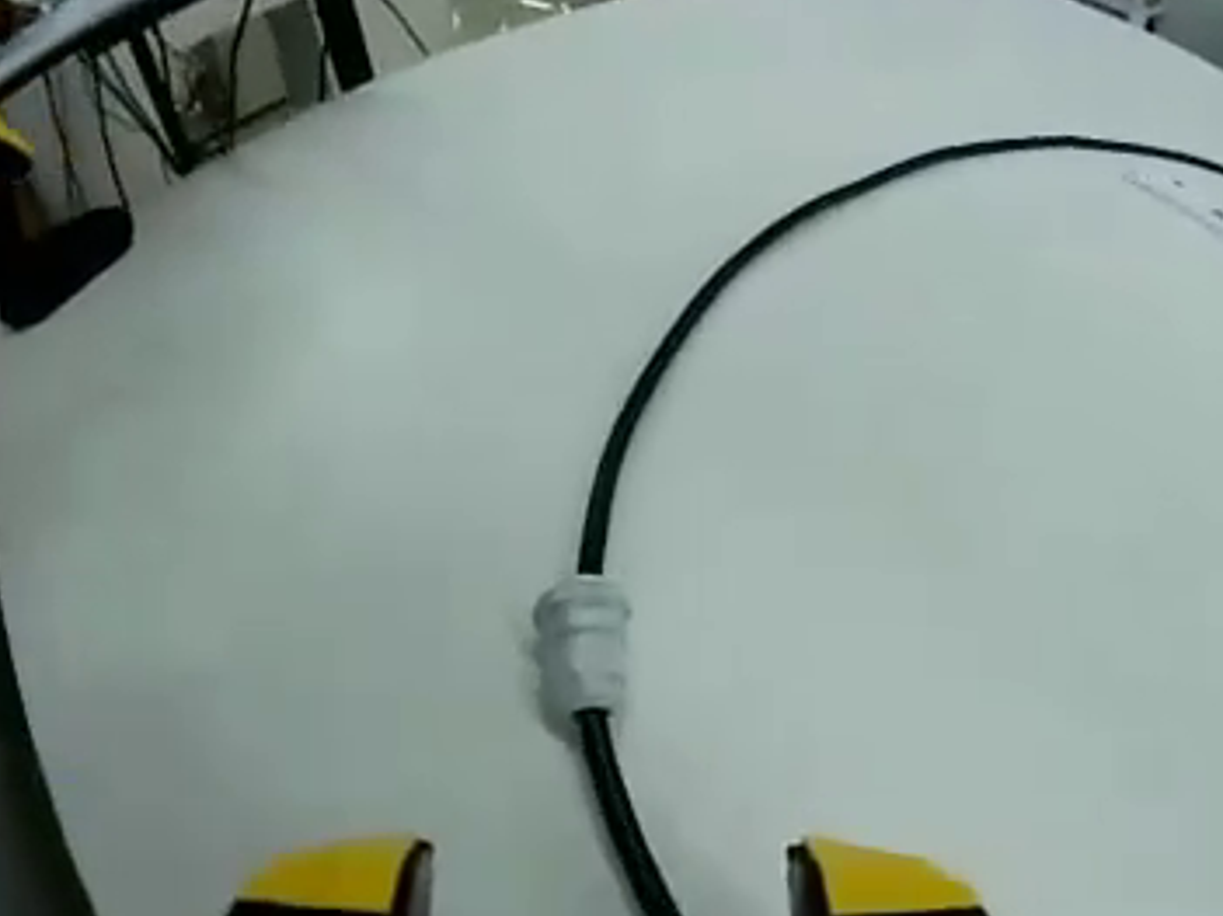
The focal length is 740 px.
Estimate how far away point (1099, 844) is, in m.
0.137
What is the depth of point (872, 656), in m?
0.174
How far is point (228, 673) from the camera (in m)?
0.182
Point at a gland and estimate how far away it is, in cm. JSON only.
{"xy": [580, 649], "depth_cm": 16.5}
